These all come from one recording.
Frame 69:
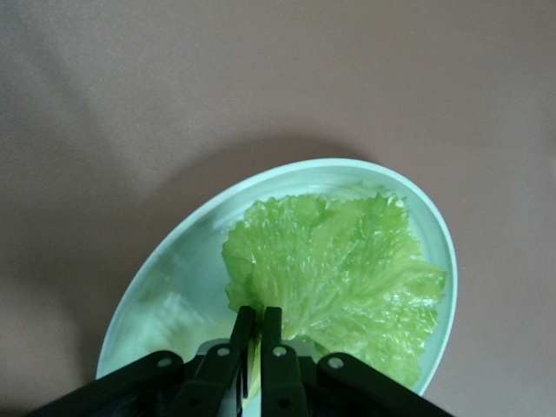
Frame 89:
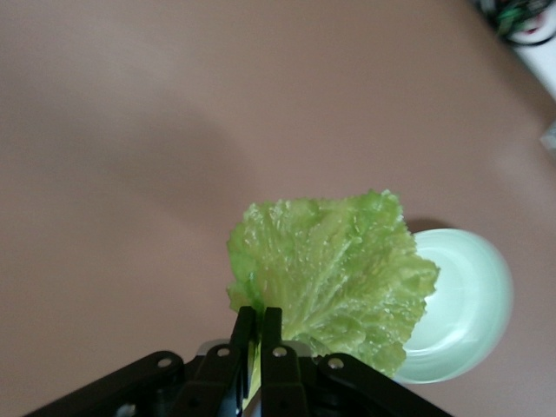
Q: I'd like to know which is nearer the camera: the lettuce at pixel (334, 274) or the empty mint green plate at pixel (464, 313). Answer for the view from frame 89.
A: the lettuce
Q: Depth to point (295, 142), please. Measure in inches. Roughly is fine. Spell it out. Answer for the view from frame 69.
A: seven inches
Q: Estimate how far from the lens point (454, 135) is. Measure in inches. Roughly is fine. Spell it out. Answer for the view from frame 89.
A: sixteen inches
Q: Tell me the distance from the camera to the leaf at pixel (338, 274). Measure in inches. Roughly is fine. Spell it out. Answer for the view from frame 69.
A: six inches
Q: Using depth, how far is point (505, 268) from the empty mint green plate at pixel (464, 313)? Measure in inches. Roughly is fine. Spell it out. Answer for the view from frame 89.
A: three inches
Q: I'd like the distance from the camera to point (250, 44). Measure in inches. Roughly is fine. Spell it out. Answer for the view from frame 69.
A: six inches
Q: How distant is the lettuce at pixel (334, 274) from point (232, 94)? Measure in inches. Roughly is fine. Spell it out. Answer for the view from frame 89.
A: ten inches
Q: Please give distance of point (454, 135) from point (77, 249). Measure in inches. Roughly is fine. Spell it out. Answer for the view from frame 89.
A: eighteen inches
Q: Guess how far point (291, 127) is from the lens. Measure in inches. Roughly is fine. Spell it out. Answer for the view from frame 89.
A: fifteen inches
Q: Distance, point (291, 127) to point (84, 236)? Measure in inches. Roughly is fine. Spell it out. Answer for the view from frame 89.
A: ten inches
